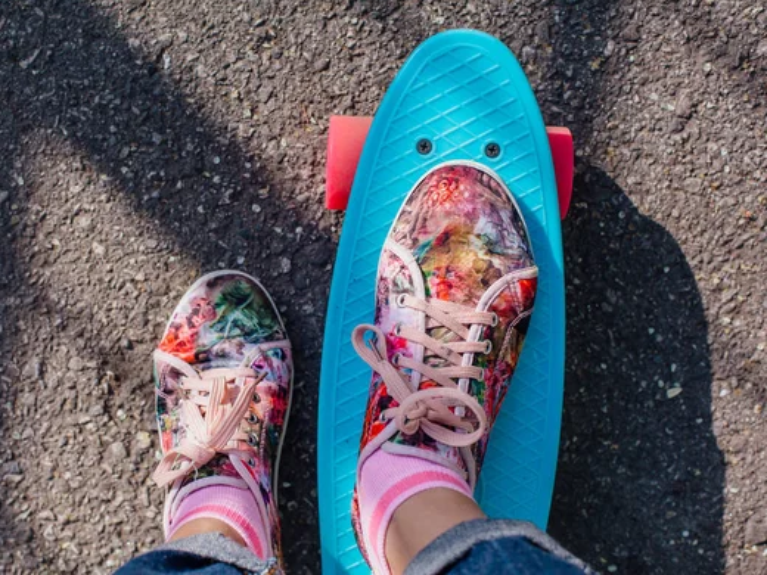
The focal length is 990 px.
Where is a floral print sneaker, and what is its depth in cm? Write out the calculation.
Position in the image: (447, 319)
Edge pixels: (359, 537), (474, 165)
Span in pixels = √((474 - 359)² + (537 - 165)²) = 389 px
Real span ≈ 24.4 cm
Depth = focal length × real span / span in pixels = 990 × 24.4 / 389 = 62.1 cm
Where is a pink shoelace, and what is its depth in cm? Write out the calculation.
Position in the image: (446, 376)
Edge pixels: (412, 295), (452, 445)
Span in pixels = √((452 - 412)² + (445 - 295)²) = 155 px
Real span ≈ 9.5 cm
Depth = focal length × real span / span in pixels = 990 × 9.5 / 155 = 60.7 cm
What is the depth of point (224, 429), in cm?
63.6
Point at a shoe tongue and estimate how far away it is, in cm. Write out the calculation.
Position in the image: (428, 450)
Edge pixels: (390, 438), (465, 463)
Span in pixels = √((465 - 390)² + (463 - 438)²) = 79 px
Real span ≈ 4.8 cm
Depth = focal length × real span / span in pixels = 990 × 4.8 / 79 = 60.2 cm
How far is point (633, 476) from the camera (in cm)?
65.6
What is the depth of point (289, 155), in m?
0.669
